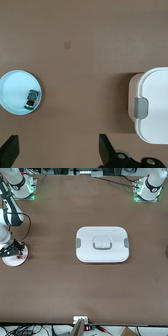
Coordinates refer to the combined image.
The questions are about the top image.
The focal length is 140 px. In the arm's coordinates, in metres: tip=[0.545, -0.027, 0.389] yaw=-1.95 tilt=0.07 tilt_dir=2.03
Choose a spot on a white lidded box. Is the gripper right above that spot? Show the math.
White lidded box: pixel (161, 104)
Going straight down, the gripper lands at: (70, 86)
Offset right in the image ≈ 0.276 m
Offset up in the image ≈ -0.035 m
Image right, in the arm's axes = (cos(yaw), sin(yaw)) = (cos(-1.95), sin(-1.95)) = (-0.370, -0.929)
Image up, in the arm's axes = (-sin(yaw), cos(yaw)) = (0.929, -0.370)
Move = offset right × image right + offset up × image up = 0.276 × (-0.370, -0.929) + (-0.035) × (0.929, -0.370) = (-0.135, -0.243) m
New position = tip + move = (0.545, -0.027) + (-0.135, -0.243) = (0.410, -0.270) m
Distance to move = √((-0.135)² + (-0.243)²) = 0.278 m
Lined up (within 0.02 m)? 0.278 ≥ 0.02, so no
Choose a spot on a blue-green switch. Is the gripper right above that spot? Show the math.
Blue-green switch: pixel (31, 100)
Going straight down, the gripper lands at: (70, 86)
Offset right in the image ≈ -0.155 m
Offset up in the image ≈ -0.046 m
Image right, in the arm's axes = (cos(yaw), sin(yaw)) = (cos(-1.95), sin(-1.95)) = (-0.370, -0.929)
Image up, in the arm's axes = (-sin(yaw), cos(yaw)) = (0.929, -0.370)
Move = offset right × image right + offset up × image up = -0.155 × (-0.370, -0.929) + (-0.046) × (0.929, -0.370) = (0.015, 0.161) m
New position = tip + move = (0.545, -0.027) + (0.015, 0.161) = (0.560, 0.134) m
Distance to move = √(0.015² + 0.161²) = 0.162 m
Lined up (within 0.02 m)? 0.162 ≥ 0.02, so no
